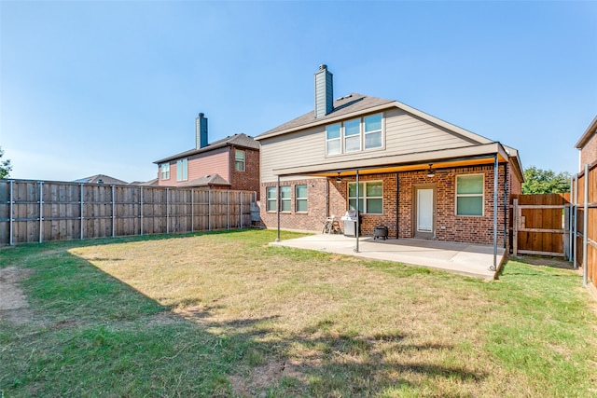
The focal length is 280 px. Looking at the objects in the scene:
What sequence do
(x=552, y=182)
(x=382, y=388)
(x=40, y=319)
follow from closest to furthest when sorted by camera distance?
(x=382, y=388), (x=40, y=319), (x=552, y=182)

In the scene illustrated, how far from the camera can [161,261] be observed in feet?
23.6

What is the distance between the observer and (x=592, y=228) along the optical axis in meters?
4.94

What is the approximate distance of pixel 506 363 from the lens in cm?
259

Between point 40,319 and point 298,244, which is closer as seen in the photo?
point 40,319

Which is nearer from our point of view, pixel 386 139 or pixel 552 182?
pixel 386 139

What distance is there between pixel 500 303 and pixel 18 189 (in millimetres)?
14635

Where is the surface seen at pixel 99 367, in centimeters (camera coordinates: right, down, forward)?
(-180, 152, 249)

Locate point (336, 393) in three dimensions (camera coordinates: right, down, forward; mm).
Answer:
(297, 1534, 2168)

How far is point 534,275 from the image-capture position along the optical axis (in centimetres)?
594

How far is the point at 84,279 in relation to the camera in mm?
5449

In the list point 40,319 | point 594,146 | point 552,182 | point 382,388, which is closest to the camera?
point 382,388

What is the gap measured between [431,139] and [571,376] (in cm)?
854

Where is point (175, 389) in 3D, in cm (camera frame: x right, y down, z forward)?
(-99, 153, 221)

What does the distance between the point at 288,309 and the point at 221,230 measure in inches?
479

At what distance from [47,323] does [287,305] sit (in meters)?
3.06

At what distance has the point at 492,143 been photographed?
6055 millimetres

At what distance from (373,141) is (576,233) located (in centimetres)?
671

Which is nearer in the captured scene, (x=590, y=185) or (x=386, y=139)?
(x=590, y=185)

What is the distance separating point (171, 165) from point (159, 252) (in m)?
17.7

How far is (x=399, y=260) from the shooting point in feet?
22.9

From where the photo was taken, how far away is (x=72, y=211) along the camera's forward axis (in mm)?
11258

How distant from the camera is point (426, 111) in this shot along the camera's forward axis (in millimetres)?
9875
